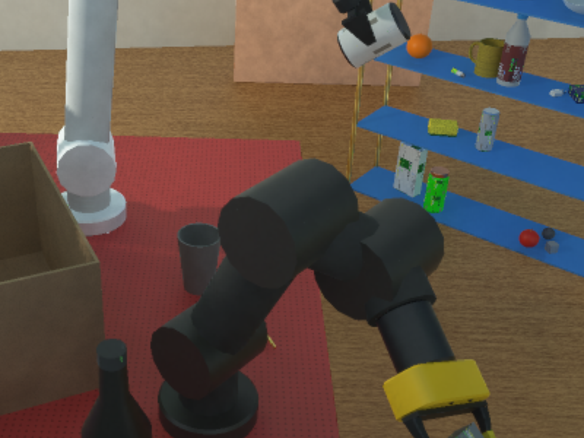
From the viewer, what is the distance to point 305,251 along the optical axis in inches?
33.91

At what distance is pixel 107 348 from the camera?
81.3 centimetres

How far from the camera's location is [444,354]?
0.915m

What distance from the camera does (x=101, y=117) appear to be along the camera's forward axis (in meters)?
1.435

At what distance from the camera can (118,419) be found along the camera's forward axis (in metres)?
0.837

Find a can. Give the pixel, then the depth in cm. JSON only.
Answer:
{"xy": [384, 34], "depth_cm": 146.7}

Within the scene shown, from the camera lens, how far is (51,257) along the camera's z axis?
1378 millimetres

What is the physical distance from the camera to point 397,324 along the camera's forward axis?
3.049 ft

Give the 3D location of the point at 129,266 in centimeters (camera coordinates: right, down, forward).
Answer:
(-28.6, 8.4, 144.7)

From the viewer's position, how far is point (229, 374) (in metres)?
1.066

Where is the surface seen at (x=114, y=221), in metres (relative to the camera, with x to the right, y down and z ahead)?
(-0.330, 0.004, 1.528)

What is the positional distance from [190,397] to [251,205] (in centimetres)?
33.6
